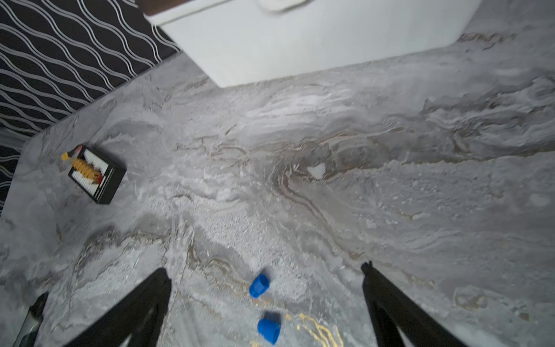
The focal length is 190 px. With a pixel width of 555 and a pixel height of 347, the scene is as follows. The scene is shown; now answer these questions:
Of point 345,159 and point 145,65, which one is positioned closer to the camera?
point 345,159

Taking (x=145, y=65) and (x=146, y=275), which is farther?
(x=145, y=65)

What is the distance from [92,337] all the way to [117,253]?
32.6 cm

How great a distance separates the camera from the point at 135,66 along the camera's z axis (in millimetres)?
468

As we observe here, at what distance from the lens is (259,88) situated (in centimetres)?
30.5

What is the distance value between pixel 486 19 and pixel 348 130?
0.183 m

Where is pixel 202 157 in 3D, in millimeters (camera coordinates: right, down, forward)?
(-104, -18, 305)

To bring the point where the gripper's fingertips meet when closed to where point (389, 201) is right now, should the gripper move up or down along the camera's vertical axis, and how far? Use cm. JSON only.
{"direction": "up", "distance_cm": 2.1}

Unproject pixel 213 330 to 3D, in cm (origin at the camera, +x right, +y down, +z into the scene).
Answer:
(-6.4, 17.3, 22.4)

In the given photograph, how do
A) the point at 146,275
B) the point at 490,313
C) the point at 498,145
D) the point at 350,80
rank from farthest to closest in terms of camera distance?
1. the point at 146,275
2. the point at 350,80
3. the point at 498,145
4. the point at 490,313

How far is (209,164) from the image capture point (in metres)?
0.297

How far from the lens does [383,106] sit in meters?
0.226

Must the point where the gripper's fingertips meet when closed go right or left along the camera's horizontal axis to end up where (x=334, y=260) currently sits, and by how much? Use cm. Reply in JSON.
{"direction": "right", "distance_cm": 6.7}

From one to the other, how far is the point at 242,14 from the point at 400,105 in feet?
0.634

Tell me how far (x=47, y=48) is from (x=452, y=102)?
0.710 metres

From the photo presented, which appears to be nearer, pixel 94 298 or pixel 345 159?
pixel 345 159

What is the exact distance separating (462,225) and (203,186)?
294 millimetres

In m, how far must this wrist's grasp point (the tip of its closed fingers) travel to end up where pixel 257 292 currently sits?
0.136

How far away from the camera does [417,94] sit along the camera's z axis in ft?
0.711

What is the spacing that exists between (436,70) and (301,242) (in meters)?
0.235

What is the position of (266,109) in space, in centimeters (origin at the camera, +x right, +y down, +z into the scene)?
(-0.4, -8.3, 28.7)

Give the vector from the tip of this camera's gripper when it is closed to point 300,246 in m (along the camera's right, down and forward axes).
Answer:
(0.034, 0.029, 0.120)

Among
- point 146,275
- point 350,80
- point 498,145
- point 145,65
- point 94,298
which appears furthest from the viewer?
point 145,65

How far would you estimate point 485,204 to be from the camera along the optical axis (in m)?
0.169

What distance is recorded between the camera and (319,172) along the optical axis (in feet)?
0.756

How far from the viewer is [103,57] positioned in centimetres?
44.1

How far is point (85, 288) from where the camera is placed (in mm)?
315
